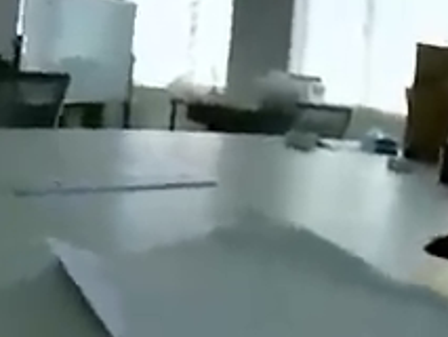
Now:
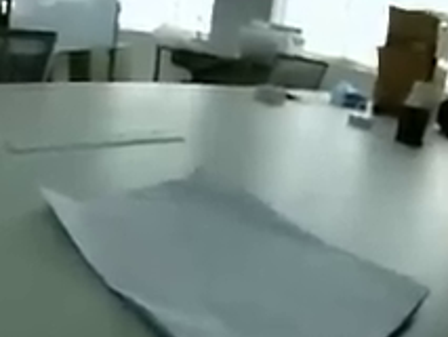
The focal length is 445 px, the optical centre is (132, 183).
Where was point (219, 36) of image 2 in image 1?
[236, 88]
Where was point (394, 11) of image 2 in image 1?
[422, 48]
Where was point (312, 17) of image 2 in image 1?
[331, 66]
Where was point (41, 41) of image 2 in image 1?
[51, 84]
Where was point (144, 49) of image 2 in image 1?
[158, 104]
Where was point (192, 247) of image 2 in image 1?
[272, 320]
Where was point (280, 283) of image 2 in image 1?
out of view
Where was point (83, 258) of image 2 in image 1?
out of view
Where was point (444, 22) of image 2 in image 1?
out of view
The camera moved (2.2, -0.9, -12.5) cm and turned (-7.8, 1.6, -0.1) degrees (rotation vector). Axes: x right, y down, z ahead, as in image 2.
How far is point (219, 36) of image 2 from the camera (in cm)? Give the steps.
Match in image 1: (236, 88)
Lens distortion: too large to triangulate
Depth by eye ≈ 337.4 cm
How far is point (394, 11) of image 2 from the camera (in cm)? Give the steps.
Match in image 1: (422, 48)
Lens distortion: too large to triangulate
Depth by eye ≈ 141.7 cm
